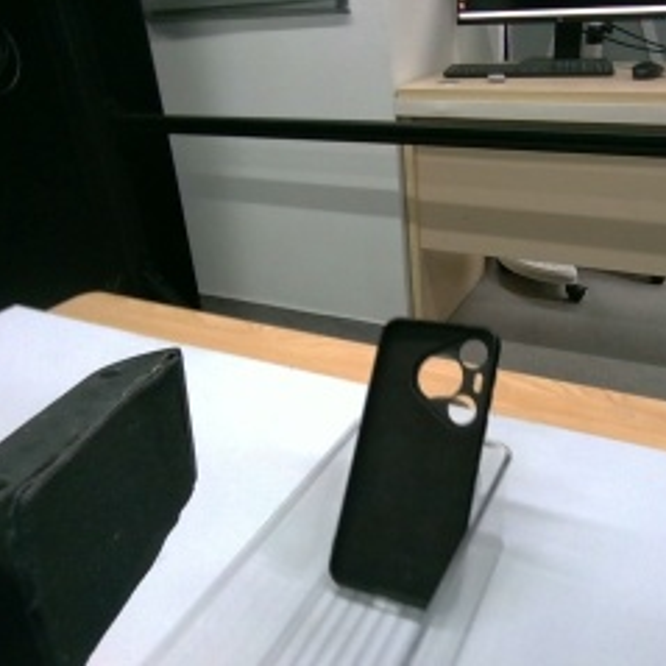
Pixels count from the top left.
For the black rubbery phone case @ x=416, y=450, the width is seven centimetres.
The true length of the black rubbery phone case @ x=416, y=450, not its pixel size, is sixteen centimetres.
